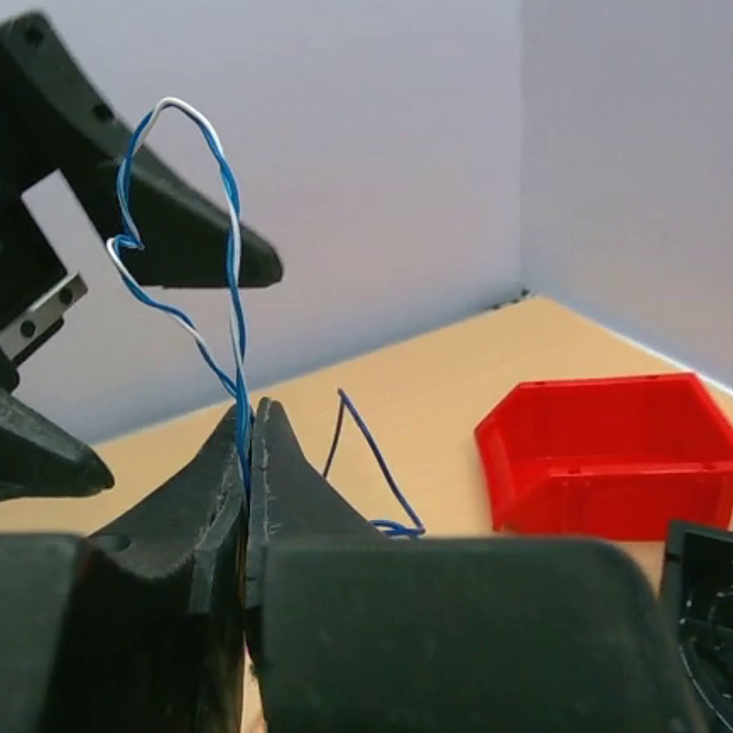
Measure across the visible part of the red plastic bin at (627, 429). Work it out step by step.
Physical size ≈ 13.0 cm
Edge pixels: (614, 379), (624, 539)
Size in the image = √((624 - 614)² + (539 - 379)²) = 160 px
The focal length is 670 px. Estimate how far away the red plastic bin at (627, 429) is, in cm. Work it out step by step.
Distance = focal length · physical size / size in the image = 670 · 13.0 / 160 = 54.4 cm
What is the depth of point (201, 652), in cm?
5.5
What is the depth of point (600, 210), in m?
0.733
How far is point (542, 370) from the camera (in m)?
0.712
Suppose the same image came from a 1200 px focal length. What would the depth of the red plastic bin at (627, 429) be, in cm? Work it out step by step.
Distance = focal length · physical size / size in the image = 1200 · 13.0 / 160 = 97.5 cm
